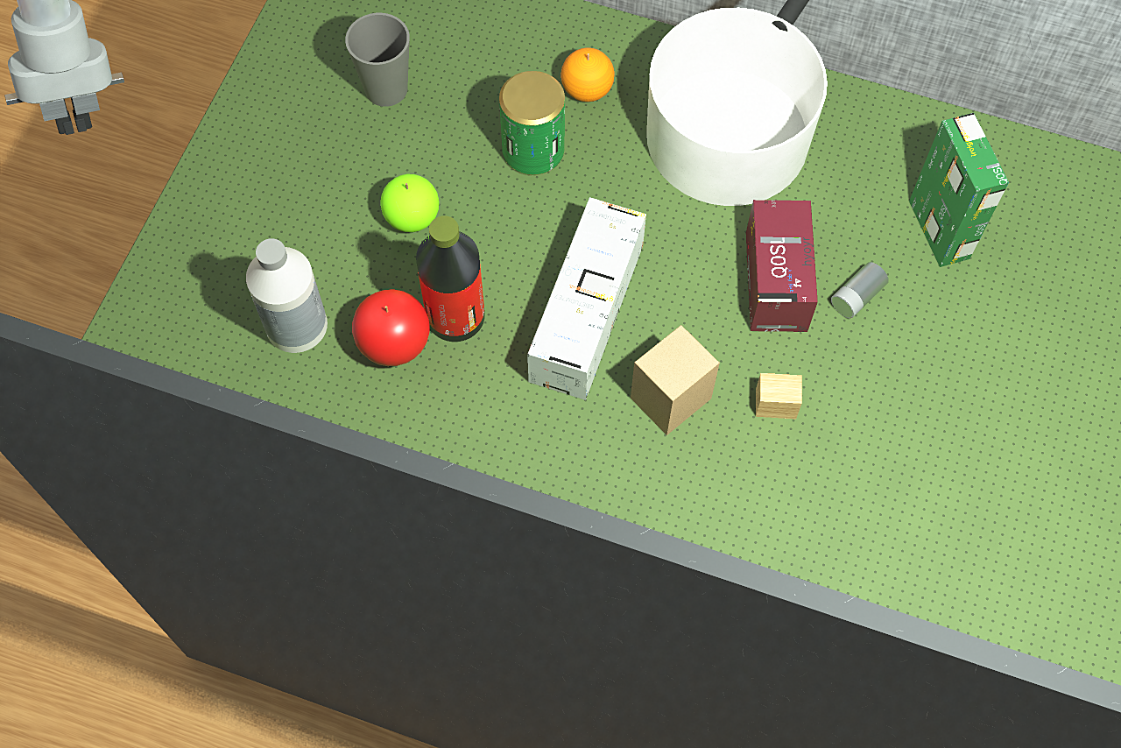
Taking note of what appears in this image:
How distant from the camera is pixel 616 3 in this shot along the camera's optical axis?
2232mm

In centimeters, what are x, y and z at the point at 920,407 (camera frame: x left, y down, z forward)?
(-39.4, 3.7, 161.7)

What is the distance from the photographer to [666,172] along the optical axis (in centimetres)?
172.5

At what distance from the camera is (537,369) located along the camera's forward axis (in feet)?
5.214

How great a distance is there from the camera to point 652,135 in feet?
5.622

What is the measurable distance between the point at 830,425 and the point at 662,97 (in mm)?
462

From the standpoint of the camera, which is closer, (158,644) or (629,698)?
(629,698)

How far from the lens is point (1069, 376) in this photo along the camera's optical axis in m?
1.633

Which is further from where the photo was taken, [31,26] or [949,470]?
[949,470]

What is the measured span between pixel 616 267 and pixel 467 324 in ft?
0.573

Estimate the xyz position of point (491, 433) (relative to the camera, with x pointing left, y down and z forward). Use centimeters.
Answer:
(7.5, 6.4, 160.3)

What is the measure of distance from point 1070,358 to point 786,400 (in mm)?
337

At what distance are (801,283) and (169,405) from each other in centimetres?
70.7

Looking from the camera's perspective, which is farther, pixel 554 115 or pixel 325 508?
pixel 554 115

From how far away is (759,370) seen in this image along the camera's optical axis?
1636 mm

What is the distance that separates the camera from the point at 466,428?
1605 millimetres

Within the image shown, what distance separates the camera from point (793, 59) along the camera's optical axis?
5.677ft
